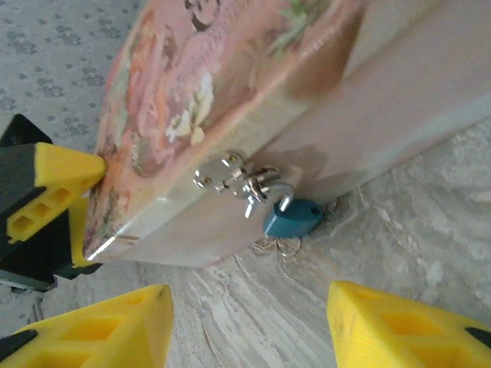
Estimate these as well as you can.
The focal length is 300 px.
does the gripper's pointing line pass within 5 centimeters of the tiny blue padlock at pixel (294, 218)
Answer in JSON. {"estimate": true}
Need the left-right offset of the pink illustrated box at pixel (231, 69) wrt the fingertips. Report lengths in centimetres. Answer in JSON. Use signs: + is right. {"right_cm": -0.6}
how far till the fingertips are even with the pink illustrated box at pixel (231, 69)
Report lengths in centimetres. Answer in JSON. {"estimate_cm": 4.1}
What distance separates the tiny blue padlock at pixel (294, 218) from the camera in centimetres? Answer in JSON. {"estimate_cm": 14.1}
